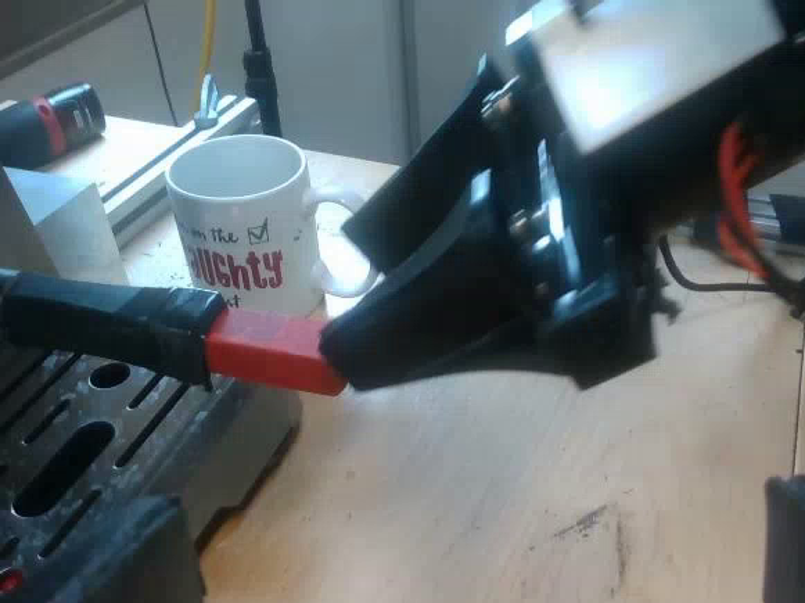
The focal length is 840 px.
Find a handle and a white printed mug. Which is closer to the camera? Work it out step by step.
Handle: at (111, 319), depth ≈ 28.3 cm
White printed mug: at (250, 222), depth ≈ 47.1 cm
Compare the depths: 28.3 < 47.1
Closer: handle
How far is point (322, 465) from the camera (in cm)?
43.6
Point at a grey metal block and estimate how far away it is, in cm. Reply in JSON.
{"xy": [56, 222], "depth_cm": 47.7}
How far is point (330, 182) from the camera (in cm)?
66.3
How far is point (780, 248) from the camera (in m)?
0.585
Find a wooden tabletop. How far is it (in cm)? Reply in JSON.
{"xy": [554, 472], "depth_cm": 43.2}
